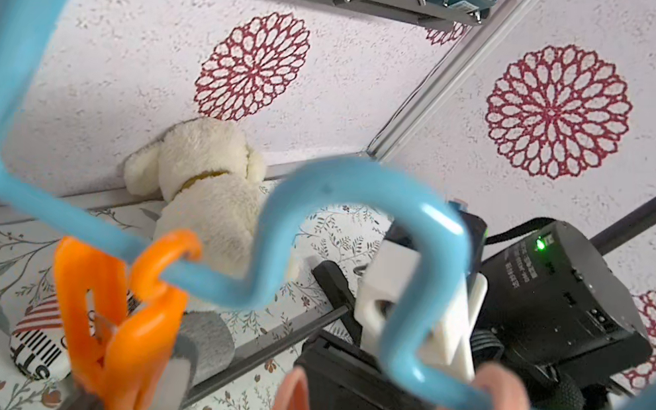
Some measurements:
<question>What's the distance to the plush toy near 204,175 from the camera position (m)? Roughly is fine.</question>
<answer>approx. 0.52 m</answer>
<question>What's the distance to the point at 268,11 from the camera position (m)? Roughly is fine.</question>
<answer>approx. 0.50 m</answer>
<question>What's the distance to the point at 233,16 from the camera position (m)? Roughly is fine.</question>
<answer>approx. 0.47 m</answer>
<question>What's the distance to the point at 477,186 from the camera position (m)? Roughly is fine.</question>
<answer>approx. 0.94 m</answer>
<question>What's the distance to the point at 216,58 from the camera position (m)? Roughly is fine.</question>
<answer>approx. 0.51 m</answer>
